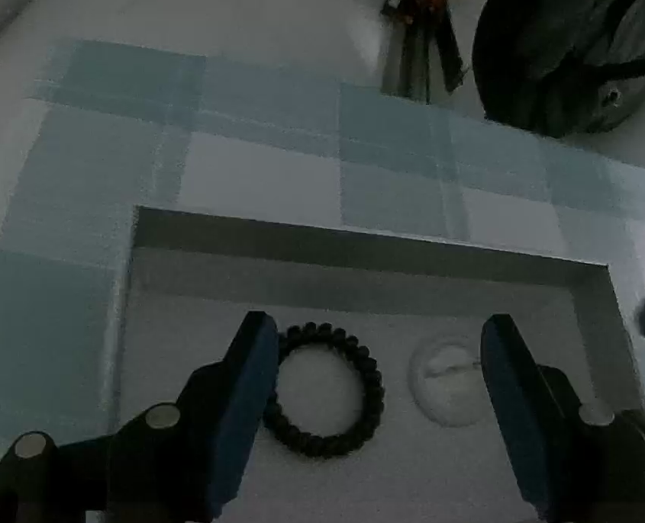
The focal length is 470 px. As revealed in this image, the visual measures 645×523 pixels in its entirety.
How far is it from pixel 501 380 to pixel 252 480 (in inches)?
3.92

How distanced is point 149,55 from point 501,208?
0.213m

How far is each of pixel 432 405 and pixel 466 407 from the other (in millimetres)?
16

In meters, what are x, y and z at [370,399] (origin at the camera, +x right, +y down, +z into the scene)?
(0.017, 0.053, 0.174)

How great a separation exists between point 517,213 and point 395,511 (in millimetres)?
178

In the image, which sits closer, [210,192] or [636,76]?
[210,192]

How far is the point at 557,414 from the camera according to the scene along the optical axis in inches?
3.04

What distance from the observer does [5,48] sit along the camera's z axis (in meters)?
0.656

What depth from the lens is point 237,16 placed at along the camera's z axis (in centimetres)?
86.2

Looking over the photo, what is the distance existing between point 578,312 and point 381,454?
0.103 metres

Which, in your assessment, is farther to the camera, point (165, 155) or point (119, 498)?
point (165, 155)

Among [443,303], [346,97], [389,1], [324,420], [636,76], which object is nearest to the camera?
[324,420]

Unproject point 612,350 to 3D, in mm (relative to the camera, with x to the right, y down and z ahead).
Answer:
(116, 39, 163)

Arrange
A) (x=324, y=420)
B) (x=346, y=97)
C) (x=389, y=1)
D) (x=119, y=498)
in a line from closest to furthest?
1. (x=119, y=498)
2. (x=324, y=420)
3. (x=346, y=97)
4. (x=389, y=1)

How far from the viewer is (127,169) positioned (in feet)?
0.626

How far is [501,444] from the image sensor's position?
18.6cm

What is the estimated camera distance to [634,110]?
452mm

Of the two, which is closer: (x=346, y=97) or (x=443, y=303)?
(x=443, y=303)

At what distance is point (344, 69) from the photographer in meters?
0.881

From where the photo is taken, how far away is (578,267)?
17.3cm

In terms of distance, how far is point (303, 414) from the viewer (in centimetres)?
16.9

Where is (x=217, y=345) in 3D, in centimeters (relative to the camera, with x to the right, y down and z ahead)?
(-3.9, 3.2, 17.2)

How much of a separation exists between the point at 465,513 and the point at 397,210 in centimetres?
14.6
